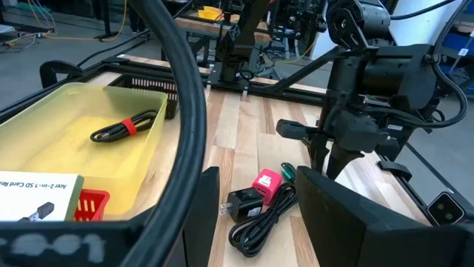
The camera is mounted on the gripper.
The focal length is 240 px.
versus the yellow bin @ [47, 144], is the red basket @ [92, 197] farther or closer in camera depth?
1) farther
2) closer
2
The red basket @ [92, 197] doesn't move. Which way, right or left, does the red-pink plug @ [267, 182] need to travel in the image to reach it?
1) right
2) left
2
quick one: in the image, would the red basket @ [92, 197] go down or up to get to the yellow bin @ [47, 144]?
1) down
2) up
2
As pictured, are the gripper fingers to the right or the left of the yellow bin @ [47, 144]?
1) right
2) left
1
